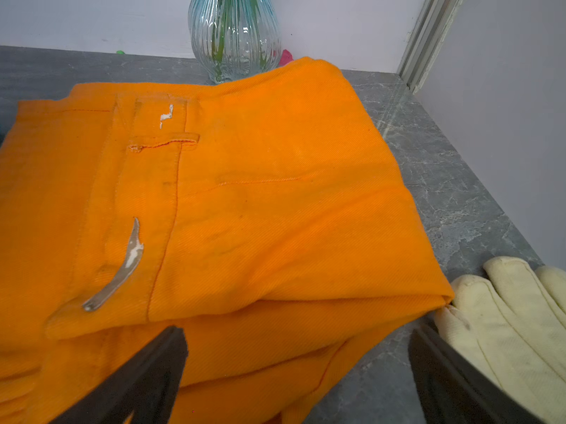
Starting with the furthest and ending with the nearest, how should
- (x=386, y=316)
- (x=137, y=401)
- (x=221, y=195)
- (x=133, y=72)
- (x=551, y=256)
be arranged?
1. (x=133, y=72)
2. (x=551, y=256)
3. (x=221, y=195)
4. (x=386, y=316)
5. (x=137, y=401)

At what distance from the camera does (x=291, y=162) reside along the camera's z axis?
202 mm

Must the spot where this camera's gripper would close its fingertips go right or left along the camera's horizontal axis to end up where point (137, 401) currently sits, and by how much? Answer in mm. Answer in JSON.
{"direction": "left", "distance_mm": 49}

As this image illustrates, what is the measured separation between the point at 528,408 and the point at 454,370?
4.79 inches

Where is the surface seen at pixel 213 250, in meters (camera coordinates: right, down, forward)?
(-0.042, 0.022, 0.148)

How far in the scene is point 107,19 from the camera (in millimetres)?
331

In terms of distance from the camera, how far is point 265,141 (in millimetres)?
214

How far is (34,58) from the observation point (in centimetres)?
32.9

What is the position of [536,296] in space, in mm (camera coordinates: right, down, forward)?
(188, 59, 170)

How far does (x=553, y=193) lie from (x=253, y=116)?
0.326m

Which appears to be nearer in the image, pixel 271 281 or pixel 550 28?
pixel 271 281

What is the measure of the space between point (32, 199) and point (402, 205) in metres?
0.264

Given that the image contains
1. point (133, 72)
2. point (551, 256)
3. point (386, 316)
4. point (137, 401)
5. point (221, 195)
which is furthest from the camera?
point (133, 72)

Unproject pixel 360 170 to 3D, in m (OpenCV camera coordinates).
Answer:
(0.064, -0.032, 0.193)

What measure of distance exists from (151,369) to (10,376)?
0.099 m

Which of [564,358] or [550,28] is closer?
[564,358]

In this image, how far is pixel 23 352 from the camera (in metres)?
0.124

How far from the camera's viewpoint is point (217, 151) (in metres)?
0.204

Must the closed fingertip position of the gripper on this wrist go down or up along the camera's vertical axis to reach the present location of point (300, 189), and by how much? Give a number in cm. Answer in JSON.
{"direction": "up", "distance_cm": 6.6}

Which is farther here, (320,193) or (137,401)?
(320,193)

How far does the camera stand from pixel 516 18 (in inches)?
10.81

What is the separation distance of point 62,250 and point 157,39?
0.323m

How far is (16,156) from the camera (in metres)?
0.195

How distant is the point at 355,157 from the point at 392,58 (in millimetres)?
325

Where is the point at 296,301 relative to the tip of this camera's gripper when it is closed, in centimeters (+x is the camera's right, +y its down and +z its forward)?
(0.4, 0.0, 4.5)

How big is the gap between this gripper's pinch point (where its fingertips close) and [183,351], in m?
0.045

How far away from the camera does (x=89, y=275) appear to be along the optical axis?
0.142 meters
